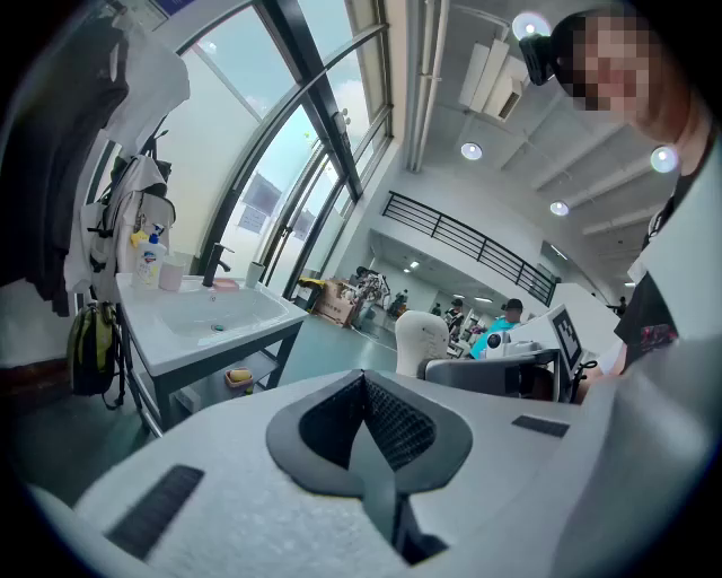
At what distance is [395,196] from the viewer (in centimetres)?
462.5

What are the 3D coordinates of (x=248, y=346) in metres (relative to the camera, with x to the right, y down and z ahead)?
(-0.360, 0.191, 0.475)

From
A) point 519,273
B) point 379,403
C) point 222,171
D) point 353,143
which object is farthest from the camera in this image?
point 519,273

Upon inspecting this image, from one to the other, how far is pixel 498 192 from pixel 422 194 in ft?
8.33

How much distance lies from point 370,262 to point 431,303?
2.59 meters

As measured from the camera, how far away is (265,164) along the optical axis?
1.27 metres

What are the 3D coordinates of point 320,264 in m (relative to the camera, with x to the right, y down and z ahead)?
(-0.842, -0.473, 3.545)

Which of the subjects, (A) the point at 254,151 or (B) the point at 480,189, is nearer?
(A) the point at 254,151

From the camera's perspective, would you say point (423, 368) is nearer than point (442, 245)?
Yes

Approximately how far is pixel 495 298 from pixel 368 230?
14.755 ft

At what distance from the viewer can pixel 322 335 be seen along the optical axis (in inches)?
94.78

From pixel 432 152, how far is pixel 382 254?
12.448 feet

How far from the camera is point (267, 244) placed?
6.022 feet

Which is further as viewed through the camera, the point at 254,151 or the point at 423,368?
the point at 254,151

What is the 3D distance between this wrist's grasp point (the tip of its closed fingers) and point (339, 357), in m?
2.09

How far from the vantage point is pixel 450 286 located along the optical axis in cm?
549.1

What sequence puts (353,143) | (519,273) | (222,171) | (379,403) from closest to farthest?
(379,403) → (222,171) → (353,143) → (519,273)

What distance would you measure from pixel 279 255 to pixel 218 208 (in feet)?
3.38

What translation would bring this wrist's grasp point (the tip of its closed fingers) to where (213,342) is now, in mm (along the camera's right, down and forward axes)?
(-369, 84, 221)

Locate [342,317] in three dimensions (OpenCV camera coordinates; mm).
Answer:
(-349, 593, 3216)

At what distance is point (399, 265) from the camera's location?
577.2 cm

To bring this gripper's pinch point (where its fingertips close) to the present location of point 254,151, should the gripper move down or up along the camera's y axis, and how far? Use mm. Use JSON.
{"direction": "up", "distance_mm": 1156}

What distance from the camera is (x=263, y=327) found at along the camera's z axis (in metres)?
0.53

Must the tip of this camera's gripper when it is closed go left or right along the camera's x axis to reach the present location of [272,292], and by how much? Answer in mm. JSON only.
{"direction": "left", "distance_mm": 493}

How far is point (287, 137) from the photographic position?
1294 mm

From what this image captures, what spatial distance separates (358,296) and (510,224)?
202.41 inches

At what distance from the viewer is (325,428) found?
6.9cm
